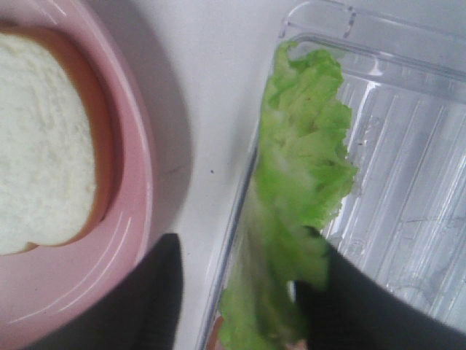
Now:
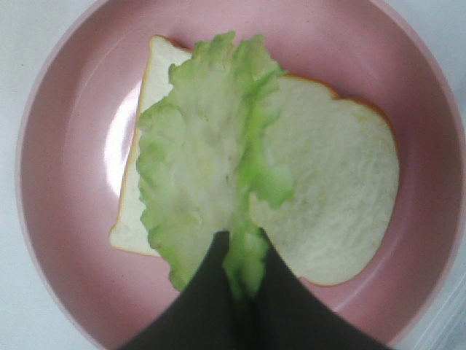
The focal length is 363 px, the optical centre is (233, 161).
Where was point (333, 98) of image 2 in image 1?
out of view
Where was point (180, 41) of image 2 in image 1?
out of view
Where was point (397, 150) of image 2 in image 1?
[73, 78]
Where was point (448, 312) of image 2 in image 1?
[228, 235]
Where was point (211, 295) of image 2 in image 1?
on the gripper
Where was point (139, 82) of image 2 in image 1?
out of view
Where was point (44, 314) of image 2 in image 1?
out of view
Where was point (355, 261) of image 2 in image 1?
[77, 212]
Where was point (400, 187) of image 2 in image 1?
[110, 119]
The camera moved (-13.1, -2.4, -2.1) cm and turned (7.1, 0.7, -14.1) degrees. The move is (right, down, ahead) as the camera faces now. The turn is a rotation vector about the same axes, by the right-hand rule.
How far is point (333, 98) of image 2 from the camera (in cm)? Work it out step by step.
Same point in image 1: out of view, so can't triangulate
Depth ≈ 16.5 cm
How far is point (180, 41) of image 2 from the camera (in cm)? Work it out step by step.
Same point in image 1: out of view, so can't triangulate
Depth ≈ 18.2 cm
